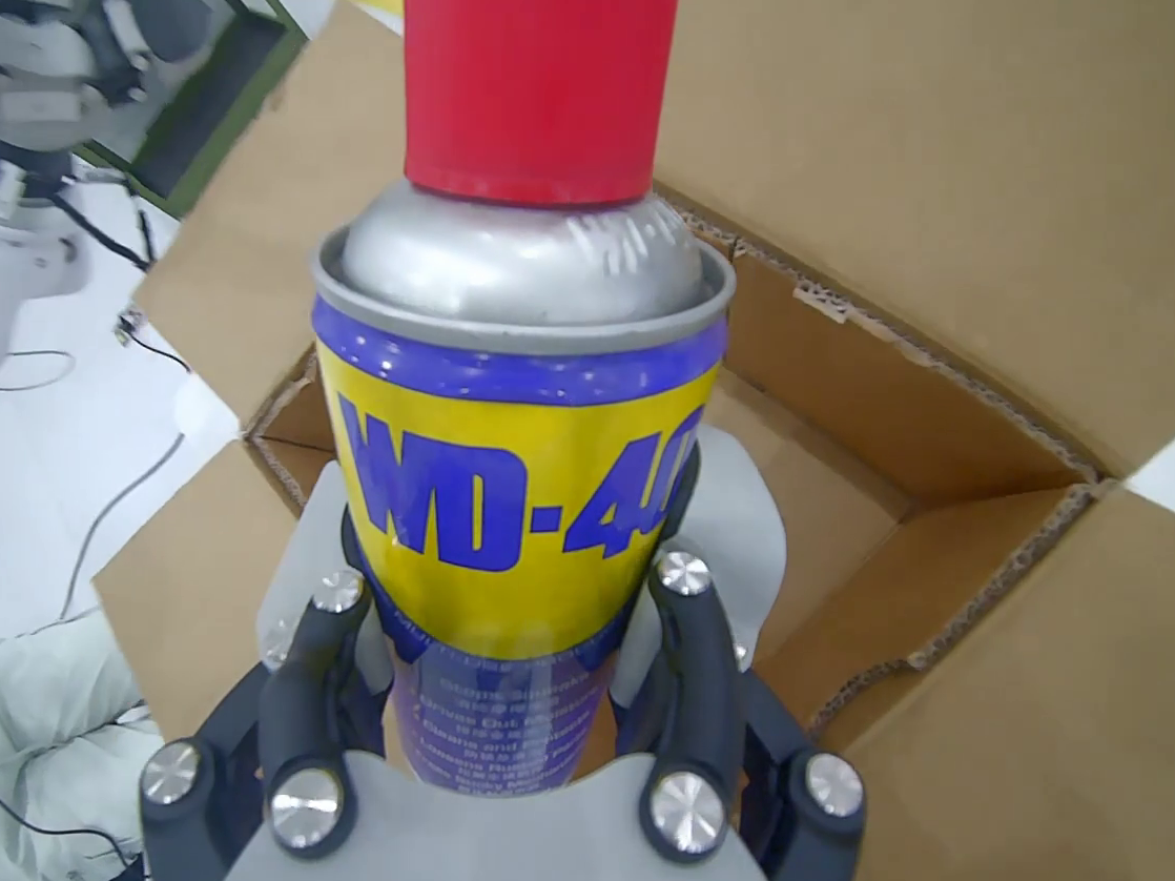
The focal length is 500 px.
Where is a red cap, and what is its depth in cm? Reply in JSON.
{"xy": [537, 38], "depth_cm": 5.1}
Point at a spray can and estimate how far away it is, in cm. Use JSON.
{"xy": [522, 346], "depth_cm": 5.8}
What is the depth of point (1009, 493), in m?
0.191
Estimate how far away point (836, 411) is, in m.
0.271
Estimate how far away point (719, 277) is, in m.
0.072
